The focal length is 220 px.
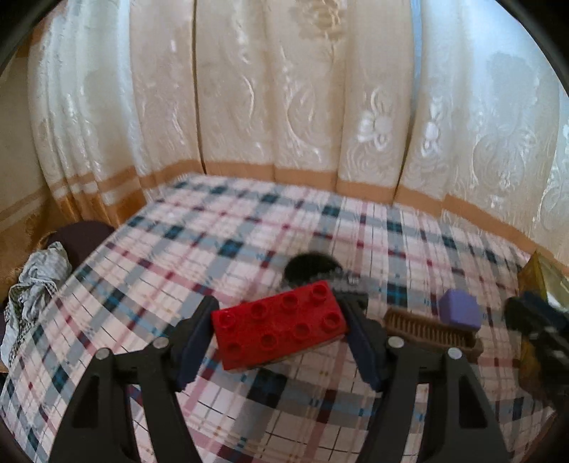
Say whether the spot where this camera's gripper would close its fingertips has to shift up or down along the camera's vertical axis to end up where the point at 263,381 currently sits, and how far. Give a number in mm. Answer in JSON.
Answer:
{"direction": "down", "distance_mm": 57}

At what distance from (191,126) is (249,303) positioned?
1.077 feet

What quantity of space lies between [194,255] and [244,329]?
0.461 ft

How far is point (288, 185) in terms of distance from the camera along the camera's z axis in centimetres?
32.5

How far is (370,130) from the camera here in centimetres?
22.6

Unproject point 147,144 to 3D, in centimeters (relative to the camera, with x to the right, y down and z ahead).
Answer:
(-23.9, -18.0, 31.5)

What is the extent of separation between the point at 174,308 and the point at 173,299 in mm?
10

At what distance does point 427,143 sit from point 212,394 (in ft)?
1.09

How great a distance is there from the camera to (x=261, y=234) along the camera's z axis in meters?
0.24

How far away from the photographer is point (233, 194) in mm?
307

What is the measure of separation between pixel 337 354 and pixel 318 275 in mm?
60

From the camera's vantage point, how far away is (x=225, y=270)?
0.20m

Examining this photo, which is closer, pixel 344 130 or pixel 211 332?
pixel 211 332

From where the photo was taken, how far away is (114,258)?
20.7 centimetres

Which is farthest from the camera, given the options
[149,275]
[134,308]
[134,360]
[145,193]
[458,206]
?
[145,193]

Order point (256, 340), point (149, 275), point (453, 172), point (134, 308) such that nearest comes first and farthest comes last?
point (256, 340) → point (134, 308) → point (149, 275) → point (453, 172)

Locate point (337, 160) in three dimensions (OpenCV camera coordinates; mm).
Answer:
(82, -116, 279)

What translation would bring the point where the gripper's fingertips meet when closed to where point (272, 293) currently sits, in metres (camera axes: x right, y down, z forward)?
(-0.005, 0.007, 0.049)

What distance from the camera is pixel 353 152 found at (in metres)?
0.26

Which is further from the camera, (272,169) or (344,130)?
(272,169)

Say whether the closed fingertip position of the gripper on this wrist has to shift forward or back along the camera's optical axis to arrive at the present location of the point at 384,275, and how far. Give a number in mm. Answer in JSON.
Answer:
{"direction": "forward", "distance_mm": 60}

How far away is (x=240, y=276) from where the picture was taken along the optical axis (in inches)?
7.58

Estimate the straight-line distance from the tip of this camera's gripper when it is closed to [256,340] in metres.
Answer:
0.04

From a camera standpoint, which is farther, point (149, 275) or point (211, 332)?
point (149, 275)

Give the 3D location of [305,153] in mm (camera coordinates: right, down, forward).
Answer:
(38, -127, 287)

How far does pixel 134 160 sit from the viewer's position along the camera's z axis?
0.34 metres

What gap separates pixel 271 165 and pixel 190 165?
16.1cm
